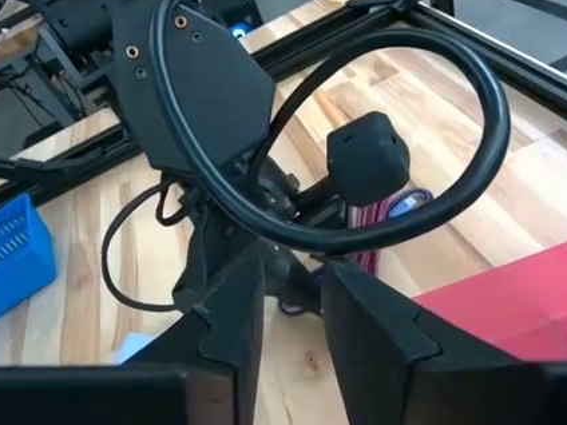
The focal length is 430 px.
camera depth of pixel (476, 313) (centimetres) = 26.3
d(pixel (234, 314), pixel (511, 401)) (centimetres) = 4.2
pixel (428, 166) z-depth (centimetres) = 39.1
